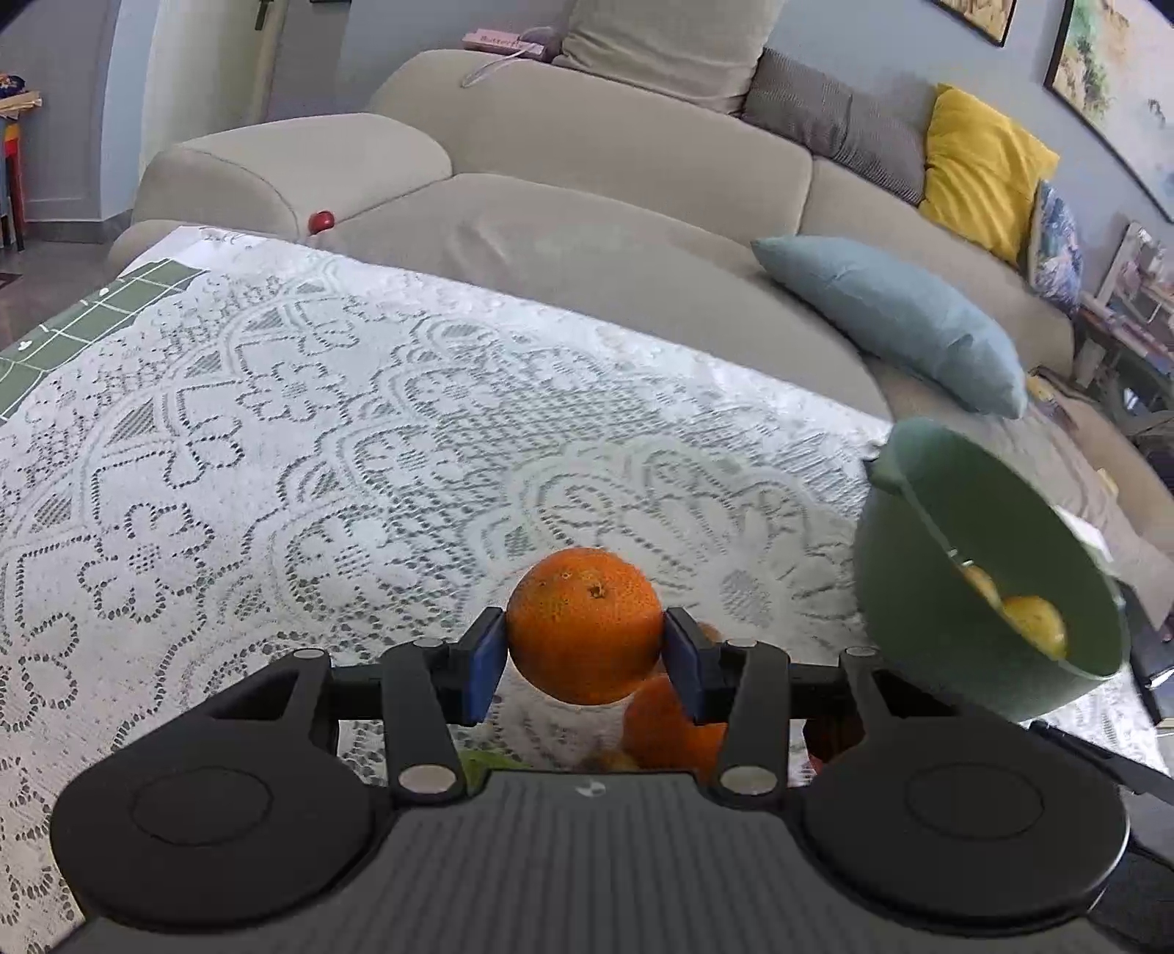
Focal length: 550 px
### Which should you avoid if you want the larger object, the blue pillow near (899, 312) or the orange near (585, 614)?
the orange

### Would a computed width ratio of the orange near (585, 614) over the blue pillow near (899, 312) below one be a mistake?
no

